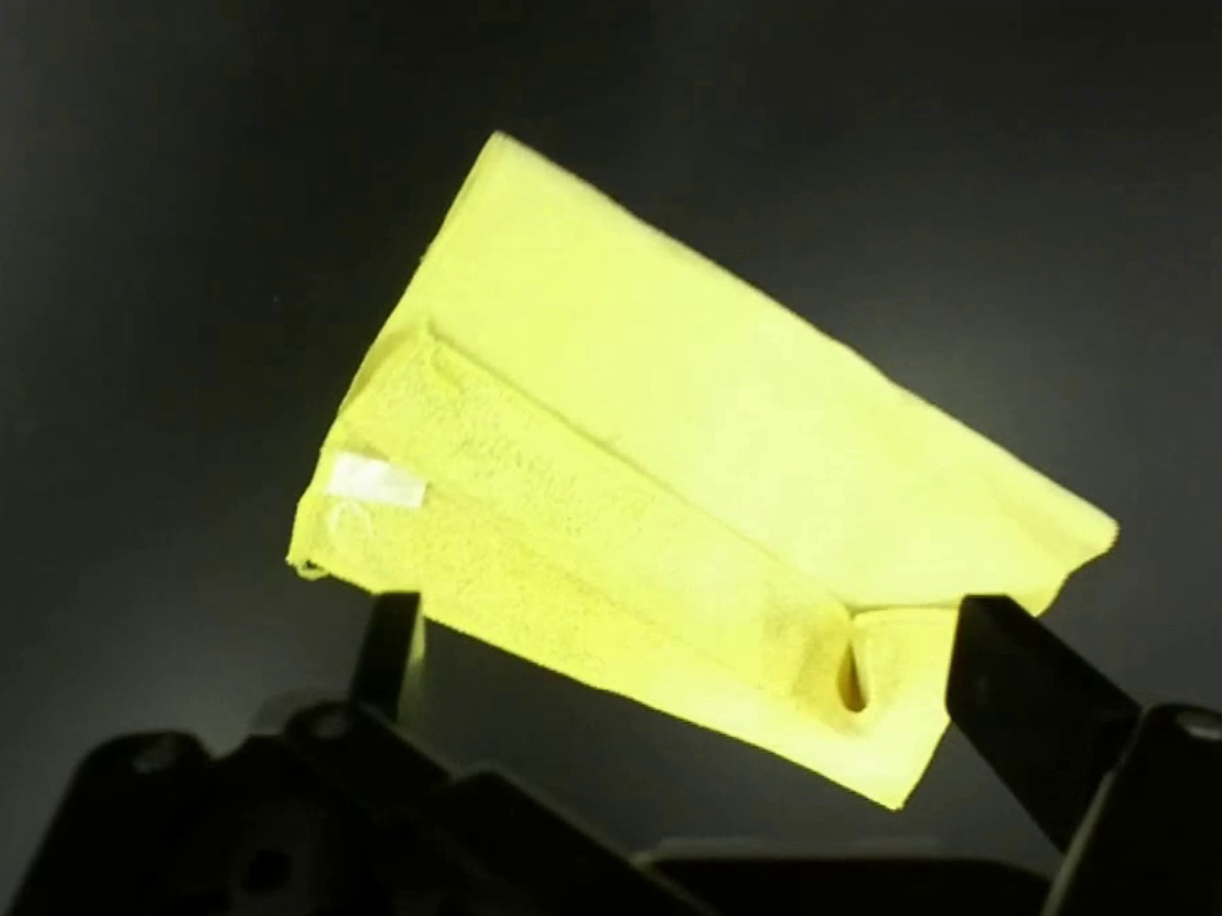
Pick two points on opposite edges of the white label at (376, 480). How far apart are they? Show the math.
Actual span ≈ 3.8 cm
Edges: (330, 471), (424, 490)
Span in pixels = √((424 − 330)² + (490 − 471)²) = 96 px
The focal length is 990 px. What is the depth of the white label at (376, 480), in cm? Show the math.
Distance = focal length × actual span ÷ span in pixels = 990 × 3.8 ÷ 96 = 39.2 cm
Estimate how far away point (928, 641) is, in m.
0.447
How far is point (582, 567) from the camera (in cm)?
41.6
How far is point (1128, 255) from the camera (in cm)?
41.2
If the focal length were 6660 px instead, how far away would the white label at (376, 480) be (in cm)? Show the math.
Distance = focal length × actual span ÷ span in pixels = 6660 × 3.8 ÷ 96 = 263.6 cm
